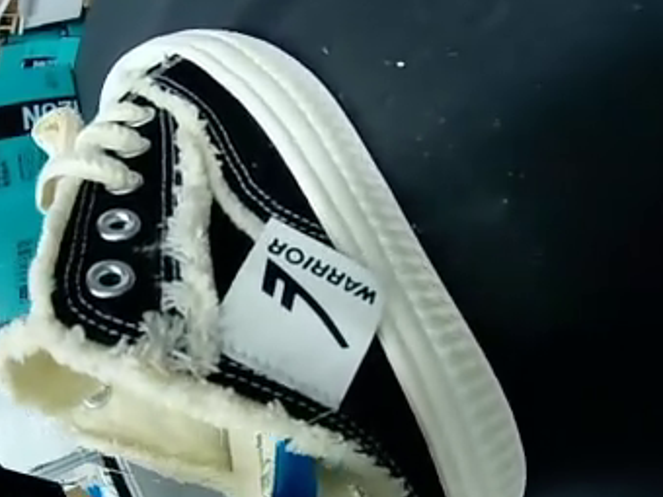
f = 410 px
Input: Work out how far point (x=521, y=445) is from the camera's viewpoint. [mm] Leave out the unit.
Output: 104
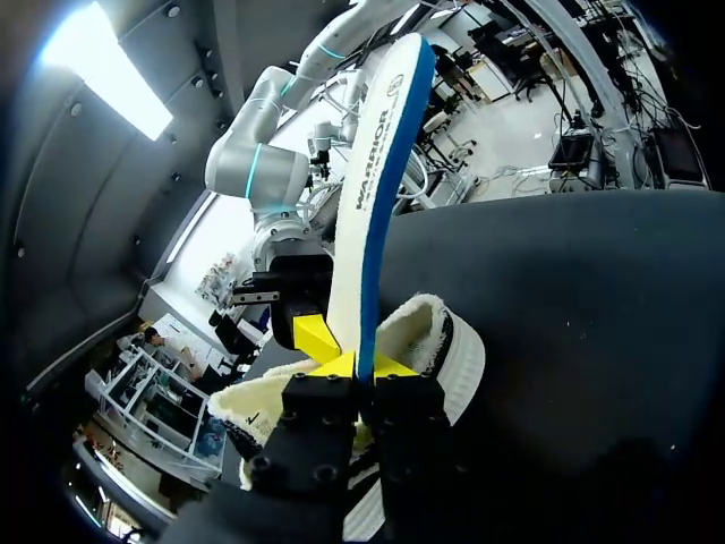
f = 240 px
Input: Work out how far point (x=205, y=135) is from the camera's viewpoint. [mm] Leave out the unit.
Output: 3069
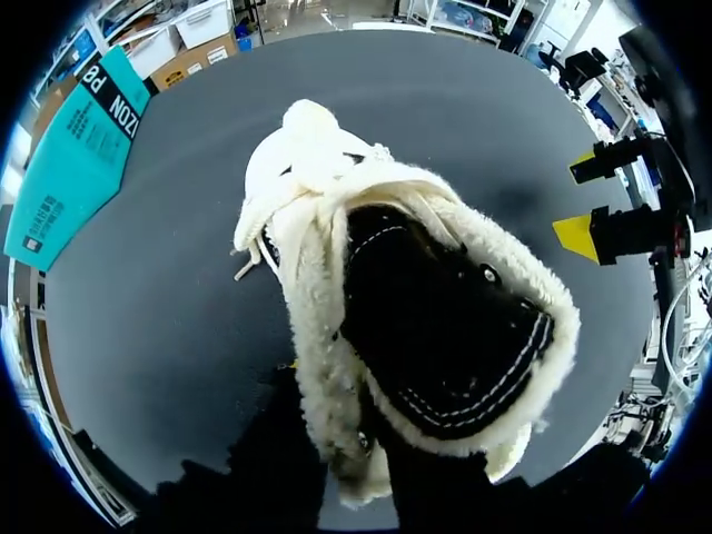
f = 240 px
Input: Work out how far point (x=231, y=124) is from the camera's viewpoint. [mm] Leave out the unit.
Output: 179
